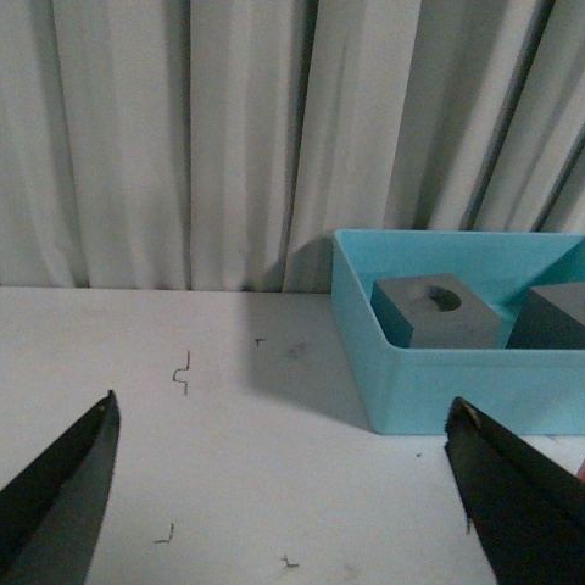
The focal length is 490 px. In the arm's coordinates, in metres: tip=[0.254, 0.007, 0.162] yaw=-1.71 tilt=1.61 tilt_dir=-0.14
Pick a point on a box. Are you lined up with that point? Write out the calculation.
Box: pixel (539, 390)
Spot straight below the gripper: below the image
Error right in the image ≈ 0.259 m
Error up in the image ≈ 0.239 m
Image right, in the arm's axes = (cos(yaw), sin(yaw)) = (cos(-1.71), sin(-1.71)) = (-0.139, -0.990)
Image up, in the arm's axes = (-sin(yaw), cos(yaw)) = (0.990, -0.139)
Move = error right · image right + error up · image up = 0.259 · (-0.139, -0.990) + 0.239 · (0.990, -0.139) = (0.201, -0.290) m
Target = tip + move = (0.254, 0.007) + (0.201, -0.290) = (0.455, -0.283) m
Length of the move = √(0.201² + (-0.290)²) = 0.353 m
Lined up (within 0.02 m)? 0.353 ≥ 0.02, so no
